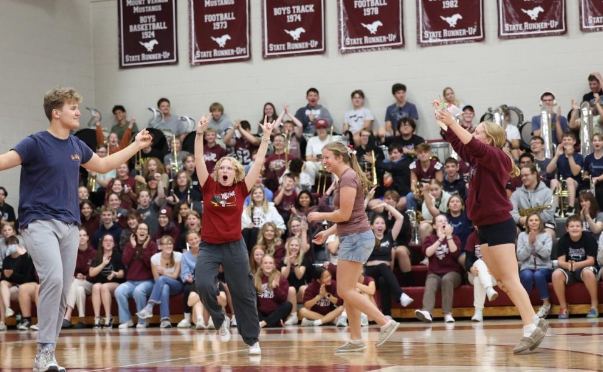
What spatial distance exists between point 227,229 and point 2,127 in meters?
11.4

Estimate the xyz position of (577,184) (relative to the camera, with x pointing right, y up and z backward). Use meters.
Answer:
(4.13, 0.03, -14.71)

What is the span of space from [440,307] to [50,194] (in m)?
8.03

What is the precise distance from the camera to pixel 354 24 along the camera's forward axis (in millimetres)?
18890

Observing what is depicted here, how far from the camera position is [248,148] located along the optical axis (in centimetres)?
1774

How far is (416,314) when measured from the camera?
499 inches

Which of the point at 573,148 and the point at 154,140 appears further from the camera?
the point at 154,140

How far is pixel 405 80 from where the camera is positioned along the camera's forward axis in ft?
61.0

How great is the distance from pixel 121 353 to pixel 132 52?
12.9 meters

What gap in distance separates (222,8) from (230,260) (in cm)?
1261

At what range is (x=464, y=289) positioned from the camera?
43.1 feet

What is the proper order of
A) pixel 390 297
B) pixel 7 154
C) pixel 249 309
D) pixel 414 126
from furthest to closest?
1. pixel 414 126
2. pixel 390 297
3. pixel 249 309
4. pixel 7 154

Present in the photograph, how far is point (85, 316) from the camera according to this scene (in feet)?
49.4

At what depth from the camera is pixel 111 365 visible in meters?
6.99

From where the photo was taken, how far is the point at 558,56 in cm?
1780

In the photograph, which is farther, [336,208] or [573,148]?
[573,148]

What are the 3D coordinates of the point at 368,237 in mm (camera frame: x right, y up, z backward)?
(533, -411, -7737)

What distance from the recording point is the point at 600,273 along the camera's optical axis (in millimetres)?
12767

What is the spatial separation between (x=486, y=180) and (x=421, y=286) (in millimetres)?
6724

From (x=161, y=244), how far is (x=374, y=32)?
7.02 meters

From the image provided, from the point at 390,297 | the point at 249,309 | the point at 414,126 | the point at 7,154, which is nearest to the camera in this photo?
the point at 7,154

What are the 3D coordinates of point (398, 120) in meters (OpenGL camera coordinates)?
(1.76, 1.19, -17.87)

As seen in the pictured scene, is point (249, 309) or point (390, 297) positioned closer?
point (249, 309)
